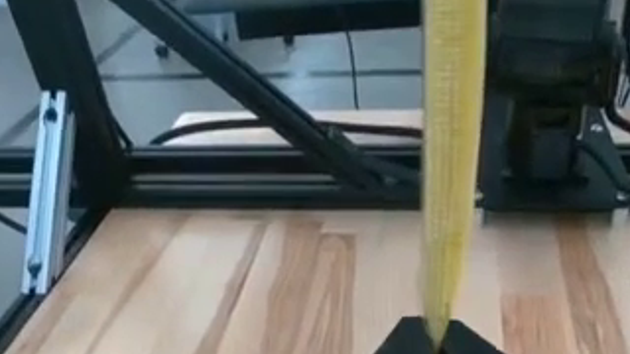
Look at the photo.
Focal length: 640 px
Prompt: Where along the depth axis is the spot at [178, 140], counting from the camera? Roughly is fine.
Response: 0.64 m

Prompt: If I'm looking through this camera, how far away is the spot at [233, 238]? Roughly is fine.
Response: 0.50 m

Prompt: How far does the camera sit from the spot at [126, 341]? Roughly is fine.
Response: 0.42 m

